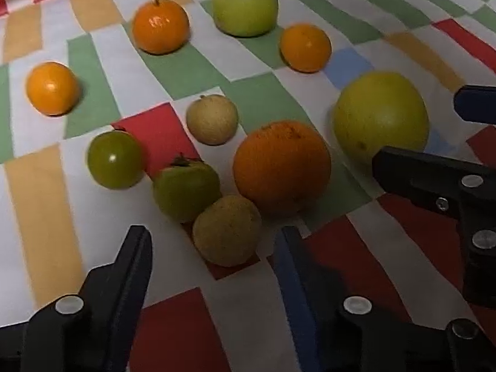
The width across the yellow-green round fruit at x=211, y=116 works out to 2.6 centimeters.
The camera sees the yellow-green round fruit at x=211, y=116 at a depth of 18.3 centimeters.
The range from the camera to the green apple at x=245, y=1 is 24.4 centimeters.
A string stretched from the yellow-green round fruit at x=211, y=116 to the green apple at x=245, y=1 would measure 10.7 centimeters.
